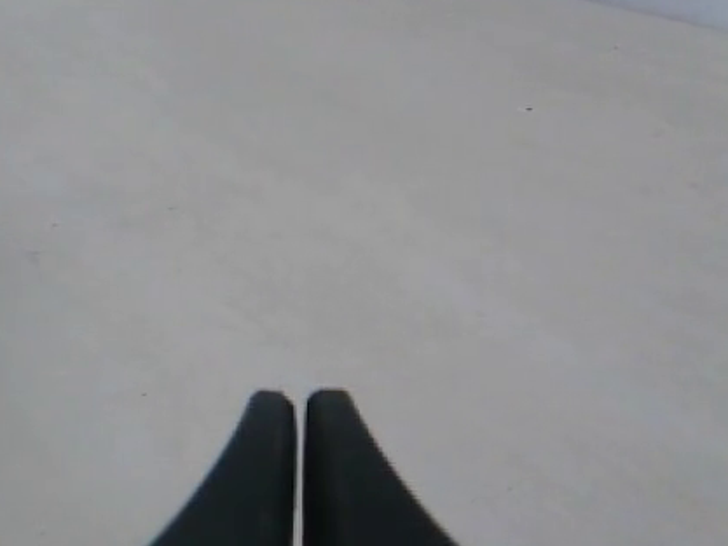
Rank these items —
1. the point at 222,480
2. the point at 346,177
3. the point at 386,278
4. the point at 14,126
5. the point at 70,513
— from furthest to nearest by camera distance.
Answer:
the point at 14,126 > the point at 346,177 > the point at 386,278 > the point at 70,513 > the point at 222,480

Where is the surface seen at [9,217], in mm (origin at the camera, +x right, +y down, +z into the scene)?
(-171, -27, 406)

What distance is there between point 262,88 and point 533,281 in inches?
9.24

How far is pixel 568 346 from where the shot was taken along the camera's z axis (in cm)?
31.1

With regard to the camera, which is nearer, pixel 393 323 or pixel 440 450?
pixel 440 450

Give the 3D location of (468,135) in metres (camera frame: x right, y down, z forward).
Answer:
(0.053, -0.070, 0.439)

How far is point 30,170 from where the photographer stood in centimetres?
44.2

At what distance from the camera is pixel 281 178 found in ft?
1.371

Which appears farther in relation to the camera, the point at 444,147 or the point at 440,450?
the point at 444,147

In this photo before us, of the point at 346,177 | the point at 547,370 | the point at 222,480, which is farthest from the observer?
the point at 346,177

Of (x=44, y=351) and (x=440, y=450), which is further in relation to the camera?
(x=44, y=351)

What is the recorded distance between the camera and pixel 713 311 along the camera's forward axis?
0.321 metres

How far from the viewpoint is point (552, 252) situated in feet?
1.168

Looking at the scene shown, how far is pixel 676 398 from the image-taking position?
0.947ft

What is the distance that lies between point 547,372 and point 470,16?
33.4 cm

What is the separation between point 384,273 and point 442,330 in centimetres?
4.2

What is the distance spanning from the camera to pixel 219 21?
1.958 feet

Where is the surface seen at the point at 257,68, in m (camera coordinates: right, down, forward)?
(-0.066, -0.127, 0.525)

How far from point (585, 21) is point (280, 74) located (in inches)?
7.67

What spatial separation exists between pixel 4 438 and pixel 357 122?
24.6 centimetres

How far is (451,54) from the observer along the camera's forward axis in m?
0.520

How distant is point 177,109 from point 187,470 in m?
0.269

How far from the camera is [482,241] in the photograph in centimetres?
36.5
